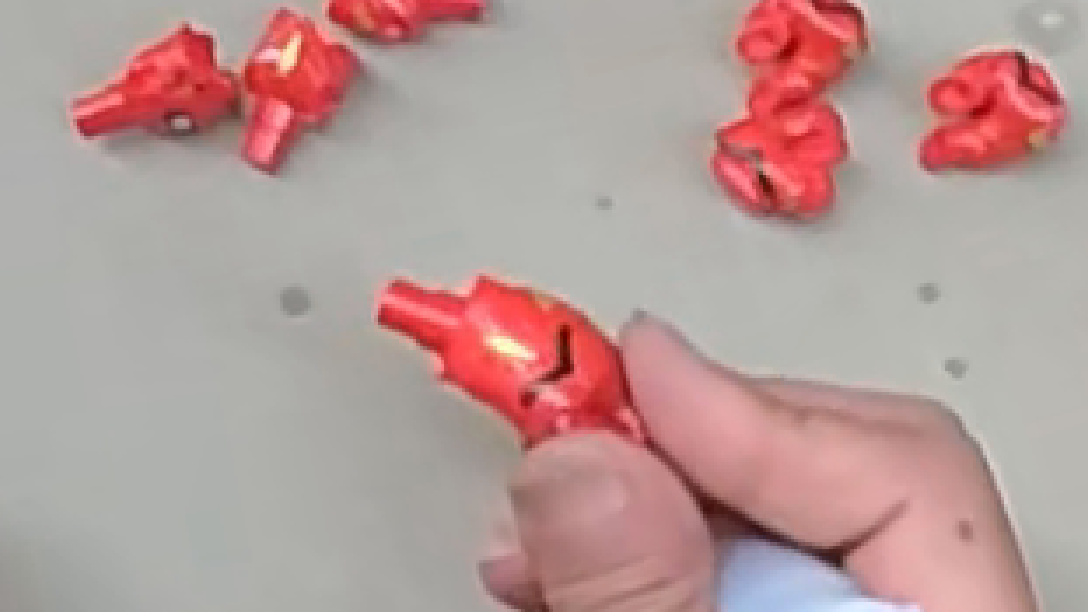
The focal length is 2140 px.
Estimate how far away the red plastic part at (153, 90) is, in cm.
35.9
